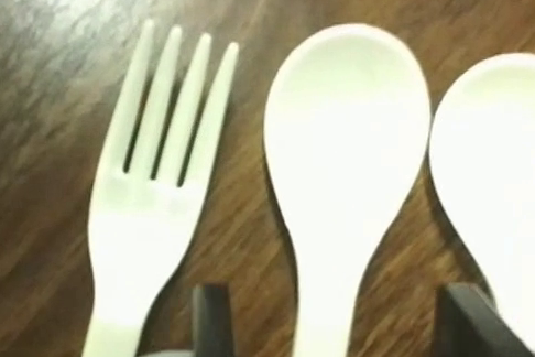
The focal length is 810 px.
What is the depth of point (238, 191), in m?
0.188
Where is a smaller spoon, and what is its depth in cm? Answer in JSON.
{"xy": [511, 152], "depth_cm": 18.9}
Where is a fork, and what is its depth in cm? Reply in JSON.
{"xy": [144, 229], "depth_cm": 18.1}
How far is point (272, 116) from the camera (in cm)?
18.4
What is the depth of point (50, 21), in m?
0.183
